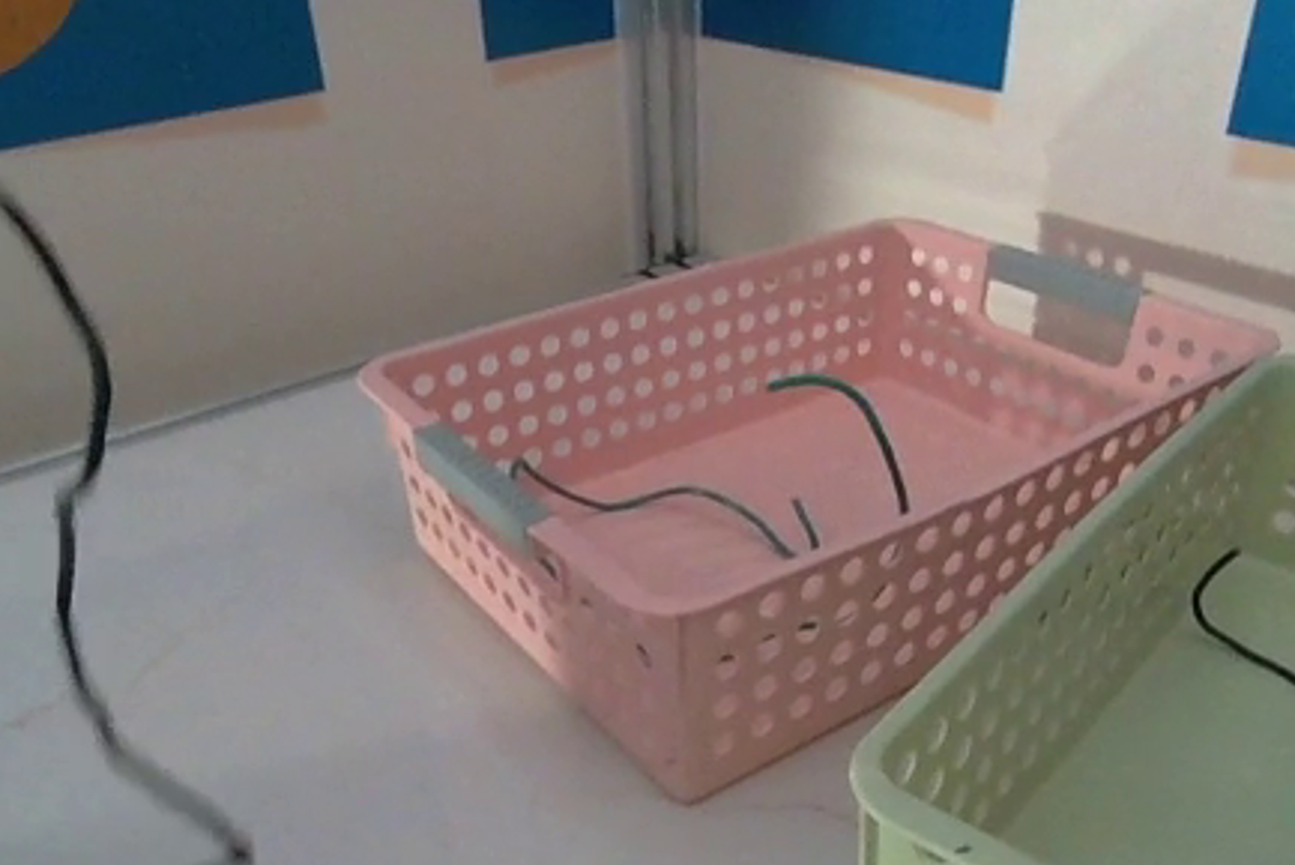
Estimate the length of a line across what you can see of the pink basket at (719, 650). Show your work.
Actual size: about 27.8 cm
Edges: (473, 596), (1227, 381)
Size in the image = sqrt((1227 - 473)^2 + (596 - 381)^2) = 784 px
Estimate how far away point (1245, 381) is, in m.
0.406
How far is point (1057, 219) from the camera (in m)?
0.597
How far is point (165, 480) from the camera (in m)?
0.558
